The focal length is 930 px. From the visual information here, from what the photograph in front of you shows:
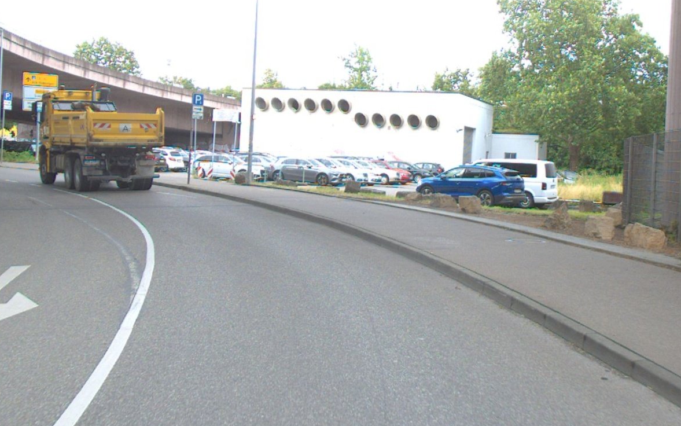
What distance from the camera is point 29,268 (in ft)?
41.4

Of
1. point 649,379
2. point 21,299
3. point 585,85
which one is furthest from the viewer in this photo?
point 585,85

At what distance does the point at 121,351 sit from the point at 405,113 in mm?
68057

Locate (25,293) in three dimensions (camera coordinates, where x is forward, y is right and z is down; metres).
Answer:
(10.42, -3.41, 0.82)

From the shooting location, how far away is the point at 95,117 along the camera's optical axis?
30326 millimetres

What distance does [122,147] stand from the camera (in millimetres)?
30796

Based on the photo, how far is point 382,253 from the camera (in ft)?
46.9

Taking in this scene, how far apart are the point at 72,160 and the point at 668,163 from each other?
21323mm

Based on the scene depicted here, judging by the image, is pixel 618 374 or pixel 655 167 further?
pixel 655 167

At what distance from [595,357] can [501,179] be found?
94.9ft

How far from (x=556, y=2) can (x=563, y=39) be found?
3147mm

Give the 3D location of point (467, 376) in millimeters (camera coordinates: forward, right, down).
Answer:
(6618, 902, 1098)

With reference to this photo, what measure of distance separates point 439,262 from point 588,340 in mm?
5107

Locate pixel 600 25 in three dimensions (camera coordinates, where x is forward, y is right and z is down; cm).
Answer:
(7587, 2160, -1479)

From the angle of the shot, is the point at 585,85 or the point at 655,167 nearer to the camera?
the point at 655,167

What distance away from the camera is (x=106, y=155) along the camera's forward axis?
103ft

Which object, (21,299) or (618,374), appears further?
(21,299)

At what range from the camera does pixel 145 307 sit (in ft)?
31.1

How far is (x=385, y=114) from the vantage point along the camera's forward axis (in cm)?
7514

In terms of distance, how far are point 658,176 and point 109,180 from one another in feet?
58.8

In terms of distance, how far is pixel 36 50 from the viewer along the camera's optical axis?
6818 centimetres

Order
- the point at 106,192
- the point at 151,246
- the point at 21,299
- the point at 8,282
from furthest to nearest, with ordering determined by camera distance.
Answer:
the point at 106,192
the point at 151,246
the point at 8,282
the point at 21,299

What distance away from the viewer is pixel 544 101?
76.3 m
